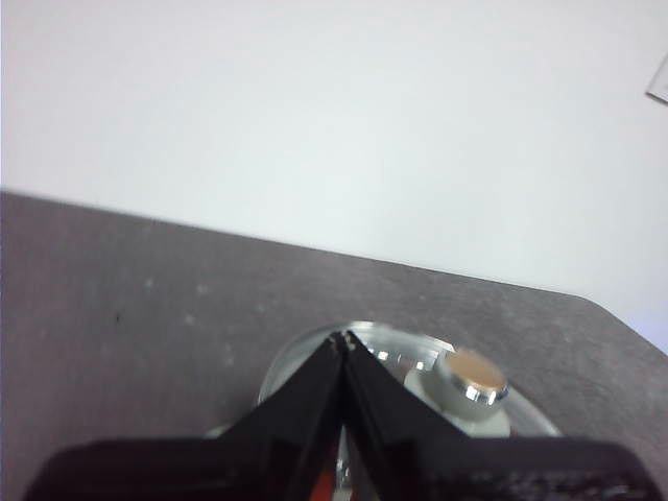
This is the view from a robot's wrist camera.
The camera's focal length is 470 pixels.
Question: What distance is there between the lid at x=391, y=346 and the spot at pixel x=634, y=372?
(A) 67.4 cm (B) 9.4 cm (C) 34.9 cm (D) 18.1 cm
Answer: (A) 67.4 cm

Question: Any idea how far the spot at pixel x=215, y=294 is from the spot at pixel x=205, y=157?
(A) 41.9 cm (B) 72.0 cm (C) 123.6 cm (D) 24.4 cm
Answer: (D) 24.4 cm

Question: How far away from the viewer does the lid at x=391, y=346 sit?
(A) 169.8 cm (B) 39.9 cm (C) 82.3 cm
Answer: (B) 39.9 cm

